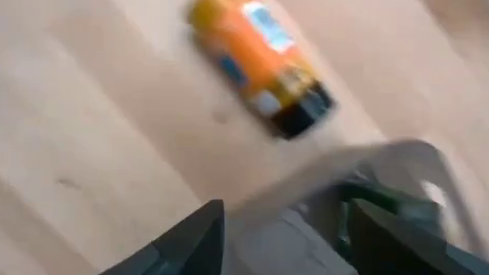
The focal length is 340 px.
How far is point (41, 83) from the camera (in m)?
0.243
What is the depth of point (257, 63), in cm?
21.8
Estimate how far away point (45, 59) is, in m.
0.242
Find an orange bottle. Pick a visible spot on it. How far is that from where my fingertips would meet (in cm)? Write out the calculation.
Where the fingertips would meet: at (294, 210), depth: about 10.9 cm
Orange bottle: at (255, 51), depth: about 21.5 cm
Ahead = object depth - fingertip depth = 21.5 - 10.9 = 10.6 cm
Right of the fingertips: about -1.4 cm
Down from the fingertips: about -8.2 cm
Total distance = sqrt(ahead^2 + right^2 + down^2) = sqrt(10.6^2 + (-1.4)^2 + (-8.2)^2) = 13.5 cm
